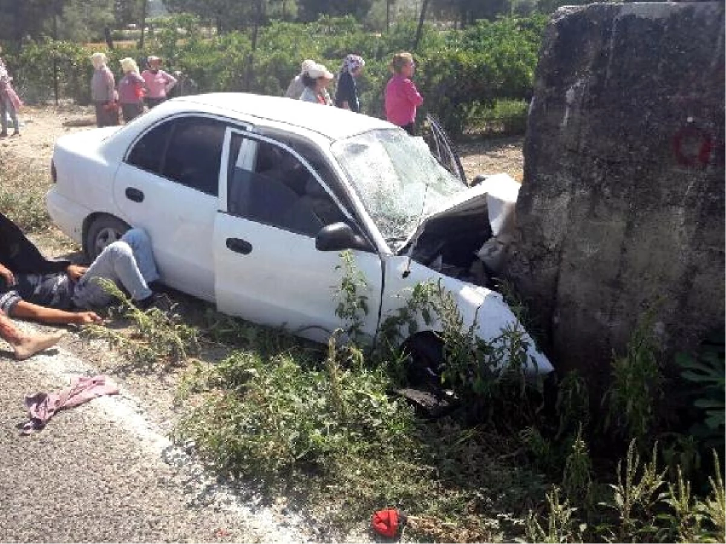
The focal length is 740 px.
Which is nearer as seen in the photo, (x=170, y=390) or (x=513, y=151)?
(x=170, y=390)

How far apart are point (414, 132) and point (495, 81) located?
4.51 metres

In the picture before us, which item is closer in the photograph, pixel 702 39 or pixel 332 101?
pixel 702 39

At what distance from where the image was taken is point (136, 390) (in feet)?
14.9

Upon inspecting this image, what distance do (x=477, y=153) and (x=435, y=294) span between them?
29.0 ft

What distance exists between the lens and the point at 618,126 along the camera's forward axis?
4.09 m

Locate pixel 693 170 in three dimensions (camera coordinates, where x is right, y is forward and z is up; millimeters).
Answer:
(1746, 3887, 538)

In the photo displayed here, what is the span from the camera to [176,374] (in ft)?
15.7

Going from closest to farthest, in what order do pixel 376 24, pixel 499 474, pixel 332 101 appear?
1. pixel 499 474
2. pixel 332 101
3. pixel 376 24

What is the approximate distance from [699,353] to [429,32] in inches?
1028

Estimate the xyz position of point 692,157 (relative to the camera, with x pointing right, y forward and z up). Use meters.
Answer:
(1.74, 3.88, 0.60)

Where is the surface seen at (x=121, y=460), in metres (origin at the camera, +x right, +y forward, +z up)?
(-1.25, 3.80, -0.97)

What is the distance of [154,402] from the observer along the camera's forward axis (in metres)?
4.40

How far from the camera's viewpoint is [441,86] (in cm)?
1348

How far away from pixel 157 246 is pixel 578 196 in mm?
3111

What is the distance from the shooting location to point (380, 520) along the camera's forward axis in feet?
11.1

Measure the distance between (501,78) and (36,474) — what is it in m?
12.2

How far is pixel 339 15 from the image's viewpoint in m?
42.2

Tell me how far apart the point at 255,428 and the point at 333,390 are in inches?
18.3

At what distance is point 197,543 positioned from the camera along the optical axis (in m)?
3.27

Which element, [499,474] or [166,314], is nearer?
[499,474]

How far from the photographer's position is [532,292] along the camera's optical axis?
4.64 metres

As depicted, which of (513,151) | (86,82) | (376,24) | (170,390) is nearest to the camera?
(170,390)
